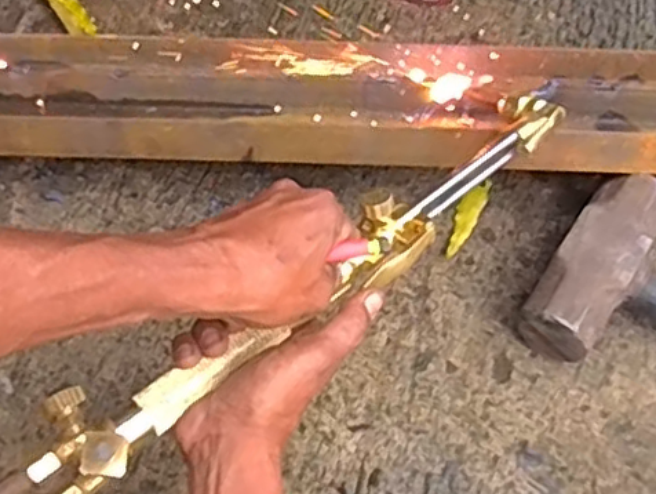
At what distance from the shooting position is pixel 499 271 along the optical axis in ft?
2.182

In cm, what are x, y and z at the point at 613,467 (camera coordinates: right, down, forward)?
(21.1, 16.2, 58.6)

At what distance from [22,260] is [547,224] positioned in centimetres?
48.2

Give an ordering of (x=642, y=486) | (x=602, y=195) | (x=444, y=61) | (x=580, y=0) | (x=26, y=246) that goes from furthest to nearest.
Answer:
(x=580, y=0), (x=444, y=61), (x=602, y=195), (x=642, y=486), (x=26, y=246)

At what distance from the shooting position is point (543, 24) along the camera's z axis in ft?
2.579

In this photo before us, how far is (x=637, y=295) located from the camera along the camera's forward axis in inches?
24.11

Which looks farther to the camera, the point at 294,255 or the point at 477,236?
the point at 477,236

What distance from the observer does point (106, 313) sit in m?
0.350

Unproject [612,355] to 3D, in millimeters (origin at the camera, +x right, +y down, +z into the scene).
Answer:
(225, 85, 629)

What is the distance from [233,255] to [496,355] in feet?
1.016

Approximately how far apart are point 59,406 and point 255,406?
0.111 m

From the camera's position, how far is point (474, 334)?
0.640m

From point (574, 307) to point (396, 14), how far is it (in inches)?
14.23

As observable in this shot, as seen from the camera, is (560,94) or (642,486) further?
(560,94)

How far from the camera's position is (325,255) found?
43.7 centimetres

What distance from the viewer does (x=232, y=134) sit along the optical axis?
632 millimetres

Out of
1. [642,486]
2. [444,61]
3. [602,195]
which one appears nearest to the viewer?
[642,486]

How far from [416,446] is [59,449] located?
0.887 feet

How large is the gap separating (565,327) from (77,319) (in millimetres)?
370

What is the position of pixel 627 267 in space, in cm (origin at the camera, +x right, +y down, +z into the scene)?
(22.5, 1.5, 59.8)

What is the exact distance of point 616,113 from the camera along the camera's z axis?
2.231ft

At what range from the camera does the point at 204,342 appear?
467 millimetres
